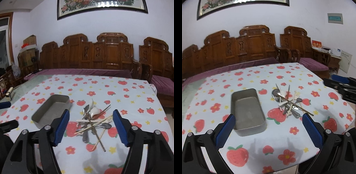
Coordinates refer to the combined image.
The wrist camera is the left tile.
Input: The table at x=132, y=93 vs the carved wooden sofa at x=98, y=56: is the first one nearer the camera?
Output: yes
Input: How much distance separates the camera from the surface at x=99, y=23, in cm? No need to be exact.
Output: Looks like 116 centimetres.
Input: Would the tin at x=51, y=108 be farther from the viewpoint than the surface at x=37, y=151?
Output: yes
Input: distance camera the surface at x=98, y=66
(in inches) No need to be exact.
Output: The depth is 55 inches.
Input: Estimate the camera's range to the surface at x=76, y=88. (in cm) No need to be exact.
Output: It's about 61 centimetres away.
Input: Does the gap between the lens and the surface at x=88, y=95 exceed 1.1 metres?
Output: no
